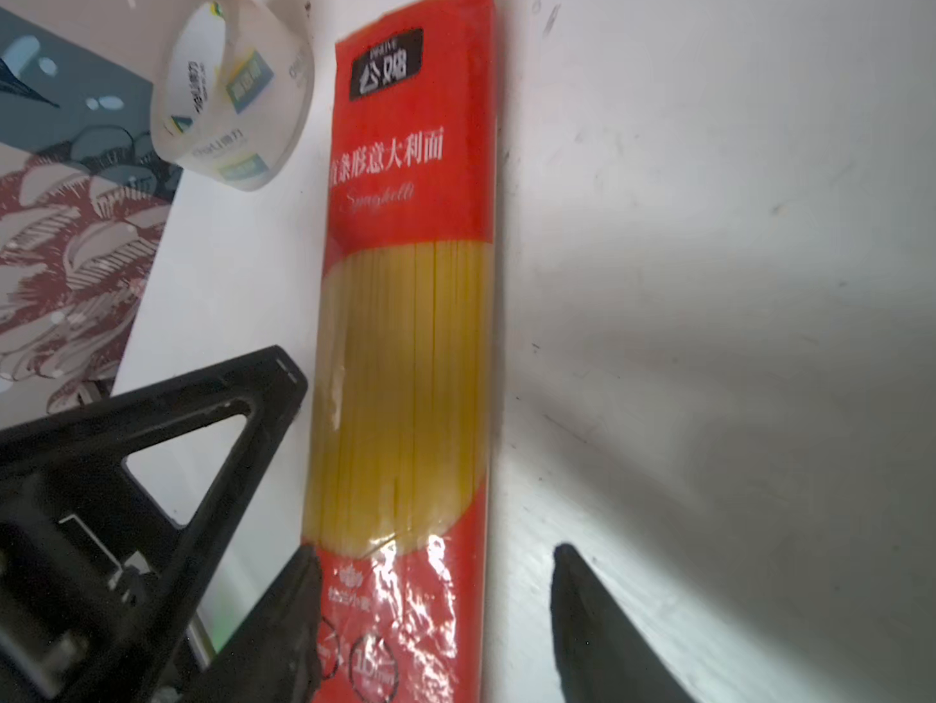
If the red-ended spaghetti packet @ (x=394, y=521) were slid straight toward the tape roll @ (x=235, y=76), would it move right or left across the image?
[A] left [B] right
A
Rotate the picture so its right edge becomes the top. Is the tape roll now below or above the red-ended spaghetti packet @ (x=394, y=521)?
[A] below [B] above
A
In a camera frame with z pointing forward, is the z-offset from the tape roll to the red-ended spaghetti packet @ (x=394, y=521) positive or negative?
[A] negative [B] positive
A
